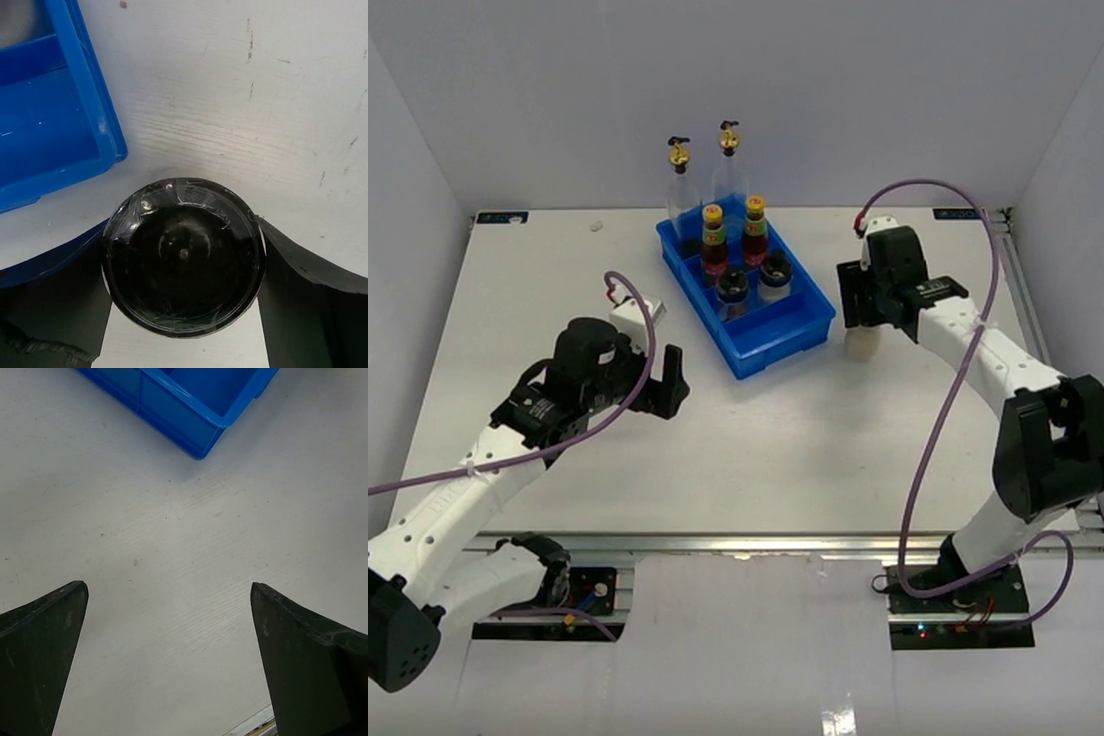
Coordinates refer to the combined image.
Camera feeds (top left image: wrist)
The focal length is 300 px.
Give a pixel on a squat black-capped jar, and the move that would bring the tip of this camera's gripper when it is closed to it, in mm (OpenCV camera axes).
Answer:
(183, 256), offset (-2, 11, -26)

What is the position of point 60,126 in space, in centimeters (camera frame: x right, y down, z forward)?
(-10.2, -4.7, 25.4)

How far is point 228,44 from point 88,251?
22.3 cm

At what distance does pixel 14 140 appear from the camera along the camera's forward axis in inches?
9.98

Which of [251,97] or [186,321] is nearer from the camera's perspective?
[186,321]

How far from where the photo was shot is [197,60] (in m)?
0.258

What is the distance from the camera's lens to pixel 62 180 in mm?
181

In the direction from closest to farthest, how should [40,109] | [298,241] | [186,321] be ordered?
1. [186,321]
2. [40,109]
3. [298,241]

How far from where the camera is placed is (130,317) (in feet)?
0.396

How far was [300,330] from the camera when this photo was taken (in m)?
0.073

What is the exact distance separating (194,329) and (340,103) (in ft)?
0.794

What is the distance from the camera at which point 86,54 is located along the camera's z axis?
18.2cm

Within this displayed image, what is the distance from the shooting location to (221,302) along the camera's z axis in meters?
0.120

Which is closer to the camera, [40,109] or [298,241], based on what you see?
[40,109]

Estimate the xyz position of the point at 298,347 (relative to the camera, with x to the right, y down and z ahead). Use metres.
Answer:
(0.030, 0.043, 0.076)

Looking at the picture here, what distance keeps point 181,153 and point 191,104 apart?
4.3cm

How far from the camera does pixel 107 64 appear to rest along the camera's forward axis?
10.08 inches

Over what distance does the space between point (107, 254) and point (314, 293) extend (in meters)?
0.082
